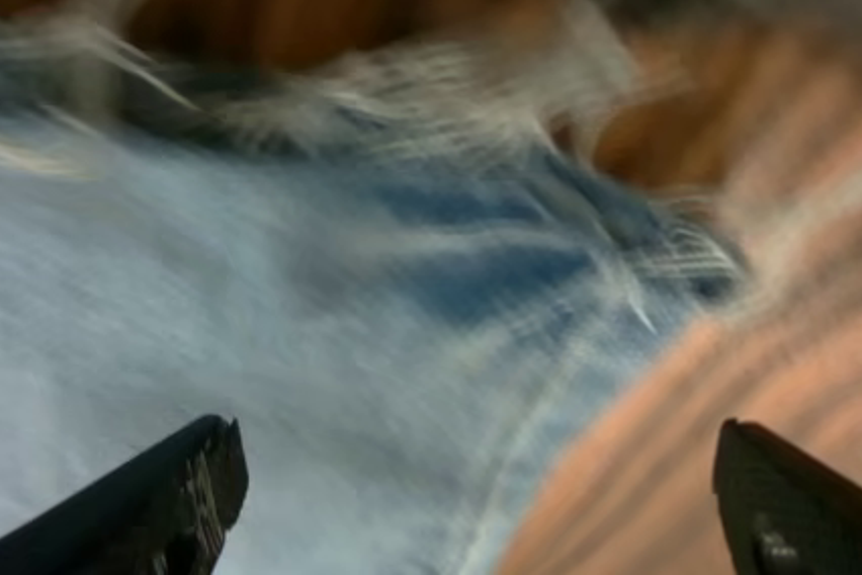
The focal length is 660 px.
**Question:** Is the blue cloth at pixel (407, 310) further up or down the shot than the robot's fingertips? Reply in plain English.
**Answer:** In the shot, the blue cloth at pixel (407, 310) appears further up.

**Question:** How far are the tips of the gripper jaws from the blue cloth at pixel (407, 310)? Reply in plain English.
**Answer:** Looks like 24 mm.

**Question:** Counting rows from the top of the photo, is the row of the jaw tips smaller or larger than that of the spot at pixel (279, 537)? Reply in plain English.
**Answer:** The row number is smaller for the jaw tips.

